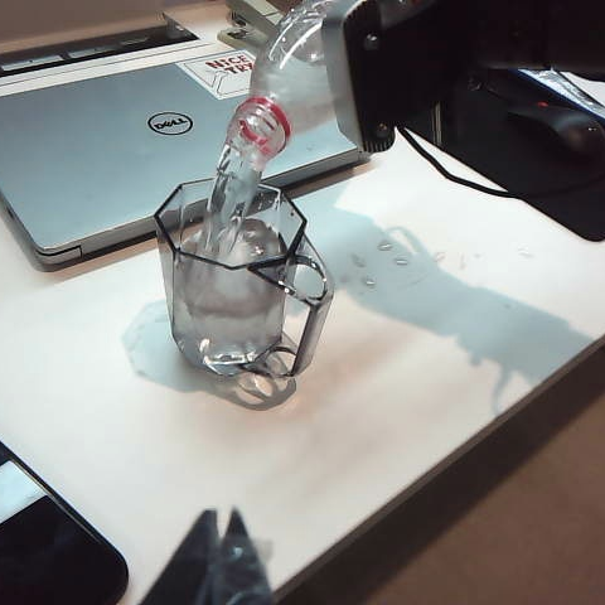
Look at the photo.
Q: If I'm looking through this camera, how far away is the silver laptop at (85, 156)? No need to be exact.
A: The depth is 48 cm.
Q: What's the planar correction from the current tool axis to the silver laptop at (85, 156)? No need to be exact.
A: Shift 15 cm left and 4 cm down.
